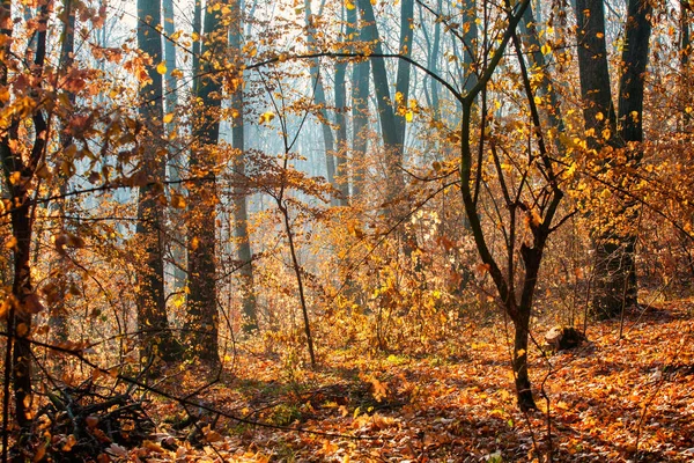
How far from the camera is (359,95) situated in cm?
2761

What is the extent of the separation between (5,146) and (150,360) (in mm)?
2169

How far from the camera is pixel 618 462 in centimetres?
434

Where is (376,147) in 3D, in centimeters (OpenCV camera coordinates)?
(84, -240, 1806)

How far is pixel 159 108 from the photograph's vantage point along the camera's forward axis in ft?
35.4

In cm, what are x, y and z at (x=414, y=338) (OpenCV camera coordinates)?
(109, 173, 1019)

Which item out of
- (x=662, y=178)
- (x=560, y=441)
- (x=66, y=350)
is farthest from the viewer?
(x=662, y=178)

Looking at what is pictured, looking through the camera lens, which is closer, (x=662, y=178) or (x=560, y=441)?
(x=560, y=441)

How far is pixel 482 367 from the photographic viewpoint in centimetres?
831

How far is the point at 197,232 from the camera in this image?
949cm

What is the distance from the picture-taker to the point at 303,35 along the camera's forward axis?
9578 millimetres

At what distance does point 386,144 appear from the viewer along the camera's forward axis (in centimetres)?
1706

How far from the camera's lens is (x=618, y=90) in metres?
9.85

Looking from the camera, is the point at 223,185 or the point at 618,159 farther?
the point at 223,185

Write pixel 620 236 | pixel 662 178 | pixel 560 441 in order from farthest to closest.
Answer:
pixel 620 236, pixel 662 178, pixel 560 441

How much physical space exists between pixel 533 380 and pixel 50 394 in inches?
192

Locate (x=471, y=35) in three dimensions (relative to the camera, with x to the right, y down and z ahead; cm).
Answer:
(382, -602, 1941)

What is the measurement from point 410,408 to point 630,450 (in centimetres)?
192

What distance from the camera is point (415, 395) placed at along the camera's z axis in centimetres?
631

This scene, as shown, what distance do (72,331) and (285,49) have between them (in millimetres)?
9963

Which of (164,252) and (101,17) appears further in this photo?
(164,252)

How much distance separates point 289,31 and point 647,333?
22.0 feet

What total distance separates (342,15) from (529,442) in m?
24.8
